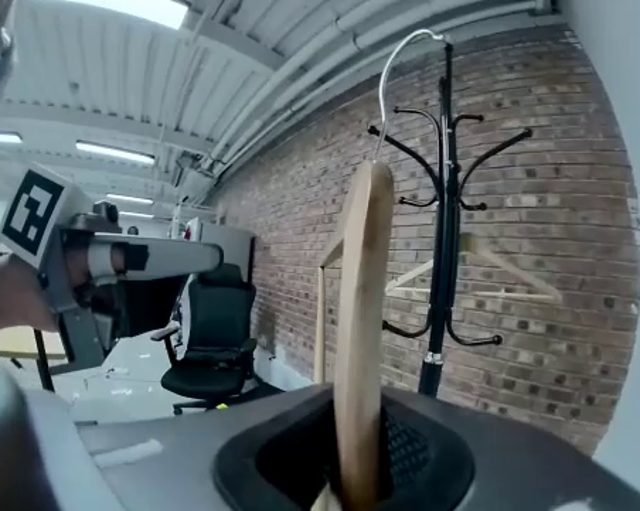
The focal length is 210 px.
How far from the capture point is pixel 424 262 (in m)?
0.857

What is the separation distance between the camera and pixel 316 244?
143.4 cm

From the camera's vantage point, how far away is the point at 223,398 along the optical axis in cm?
102.4

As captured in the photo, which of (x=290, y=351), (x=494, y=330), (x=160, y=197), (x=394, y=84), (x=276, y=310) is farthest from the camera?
(x=160, y=197)

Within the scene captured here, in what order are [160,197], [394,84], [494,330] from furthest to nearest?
[160,197], [394,84], [494,330]

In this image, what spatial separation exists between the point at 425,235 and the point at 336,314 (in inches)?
26.74

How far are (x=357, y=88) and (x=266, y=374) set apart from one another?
8.039 ft

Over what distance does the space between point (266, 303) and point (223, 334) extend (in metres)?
0.520

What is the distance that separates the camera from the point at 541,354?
0.449 metres

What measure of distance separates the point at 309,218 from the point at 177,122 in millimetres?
2535

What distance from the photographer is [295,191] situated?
1.709 meters

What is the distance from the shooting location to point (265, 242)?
6.606ft

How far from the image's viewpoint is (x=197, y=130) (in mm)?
2656

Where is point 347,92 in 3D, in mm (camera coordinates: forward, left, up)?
(1404, -167, 1207)

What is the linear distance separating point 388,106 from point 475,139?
0.586m

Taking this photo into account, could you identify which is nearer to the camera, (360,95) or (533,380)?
(533,380)

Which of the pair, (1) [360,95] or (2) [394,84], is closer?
(2) [394,84]

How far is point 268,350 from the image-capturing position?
72.42 inches

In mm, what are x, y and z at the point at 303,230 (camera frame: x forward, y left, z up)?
(1564, 118, 185)

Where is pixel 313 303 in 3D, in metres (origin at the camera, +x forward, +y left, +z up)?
(1.395, 0.046, -0.317)

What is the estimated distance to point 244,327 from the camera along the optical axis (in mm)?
1518

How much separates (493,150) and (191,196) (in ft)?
17.577

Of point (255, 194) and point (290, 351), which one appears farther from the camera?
point (255, 194)
